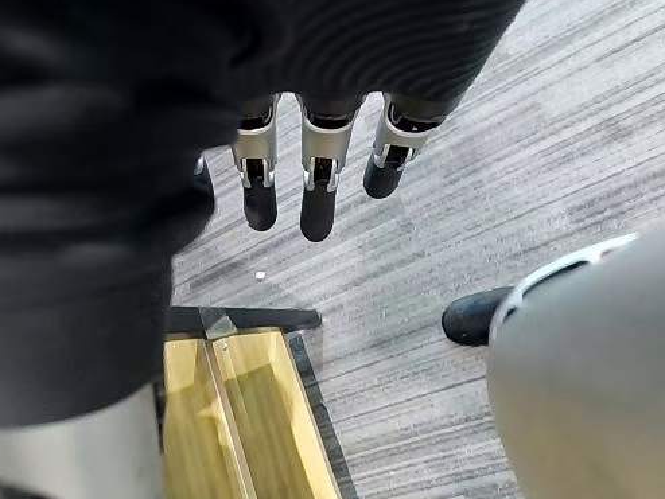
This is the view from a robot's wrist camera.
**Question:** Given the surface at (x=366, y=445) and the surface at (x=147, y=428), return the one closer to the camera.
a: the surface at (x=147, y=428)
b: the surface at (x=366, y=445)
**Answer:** a

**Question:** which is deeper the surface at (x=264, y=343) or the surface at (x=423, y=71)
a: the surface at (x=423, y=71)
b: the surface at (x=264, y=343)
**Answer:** b

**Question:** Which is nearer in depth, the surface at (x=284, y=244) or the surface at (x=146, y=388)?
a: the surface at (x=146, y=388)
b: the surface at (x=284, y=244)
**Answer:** a

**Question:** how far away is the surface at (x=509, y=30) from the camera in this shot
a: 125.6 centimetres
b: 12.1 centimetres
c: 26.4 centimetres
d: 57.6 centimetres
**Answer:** d

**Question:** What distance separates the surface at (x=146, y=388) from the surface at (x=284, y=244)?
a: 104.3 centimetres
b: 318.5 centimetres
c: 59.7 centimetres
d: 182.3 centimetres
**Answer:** c

